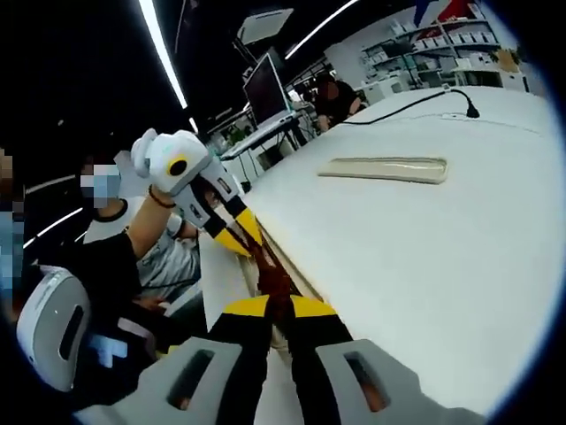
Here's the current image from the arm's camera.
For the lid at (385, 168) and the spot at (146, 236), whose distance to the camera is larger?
The spot at (146, 236).
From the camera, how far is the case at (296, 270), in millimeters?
~181 millimeters.
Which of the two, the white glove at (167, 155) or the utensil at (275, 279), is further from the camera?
The white glove.
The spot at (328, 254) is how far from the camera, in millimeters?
~176 millimeters.
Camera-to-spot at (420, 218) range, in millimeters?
~141 millimeters.
